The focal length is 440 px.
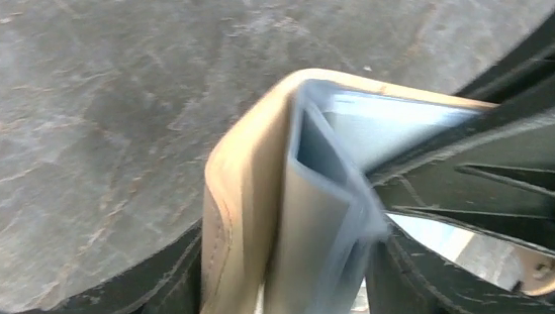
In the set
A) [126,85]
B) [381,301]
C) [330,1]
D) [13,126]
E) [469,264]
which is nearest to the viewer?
[381,301]

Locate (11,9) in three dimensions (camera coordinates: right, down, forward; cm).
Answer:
(-11.6, -6.5, 19.8)

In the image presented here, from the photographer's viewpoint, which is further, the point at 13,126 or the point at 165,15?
the point at 165,15

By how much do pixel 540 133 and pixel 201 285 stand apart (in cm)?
10.9

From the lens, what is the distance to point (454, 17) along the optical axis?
31.5 centimetres

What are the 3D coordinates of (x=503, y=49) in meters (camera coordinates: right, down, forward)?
(0.181, -0.086, 0.339)

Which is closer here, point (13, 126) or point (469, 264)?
point (13, 126)

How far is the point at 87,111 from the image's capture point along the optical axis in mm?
211

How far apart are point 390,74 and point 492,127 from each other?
6.55 inches

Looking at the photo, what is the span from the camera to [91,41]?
8.32 inches

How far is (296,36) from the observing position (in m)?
0.259

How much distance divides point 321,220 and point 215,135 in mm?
135

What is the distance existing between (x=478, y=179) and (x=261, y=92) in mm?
138

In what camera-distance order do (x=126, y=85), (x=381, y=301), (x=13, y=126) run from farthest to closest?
(x=126, y=85)
(x=13, y=126)
(x=381, y=301)

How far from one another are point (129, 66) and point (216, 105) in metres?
0.047

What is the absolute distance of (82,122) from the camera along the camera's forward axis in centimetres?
21.0

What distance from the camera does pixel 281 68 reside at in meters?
0.254

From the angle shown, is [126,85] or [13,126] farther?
[126,85]

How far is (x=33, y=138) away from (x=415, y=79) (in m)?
0.232

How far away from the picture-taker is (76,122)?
8.21 inches

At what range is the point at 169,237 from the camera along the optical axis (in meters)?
0.227

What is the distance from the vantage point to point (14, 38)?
0.198m

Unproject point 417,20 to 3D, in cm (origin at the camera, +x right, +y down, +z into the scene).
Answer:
(9.7, -9.5, 29.9)
